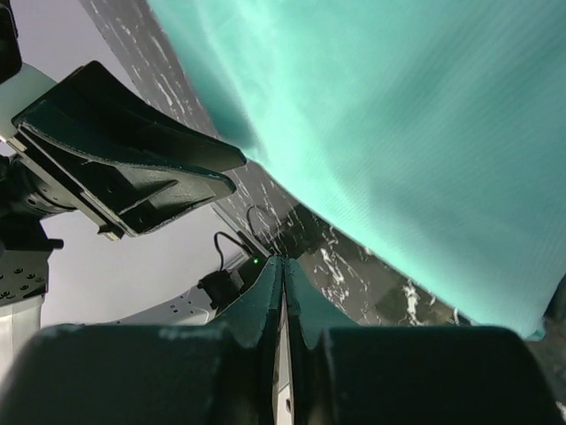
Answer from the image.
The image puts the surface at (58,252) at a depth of 0.755 metres.
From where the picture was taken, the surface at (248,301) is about 0.094 metres away.
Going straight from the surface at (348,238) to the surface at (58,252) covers 0.753 metres.
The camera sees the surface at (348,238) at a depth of 0.239 metres.
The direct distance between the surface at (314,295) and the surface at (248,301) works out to 0.019 metres.
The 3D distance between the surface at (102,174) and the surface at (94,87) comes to 0.056 metres.
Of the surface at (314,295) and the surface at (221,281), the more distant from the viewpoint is the surface at (221,281).
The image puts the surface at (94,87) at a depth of 0.220 metres.
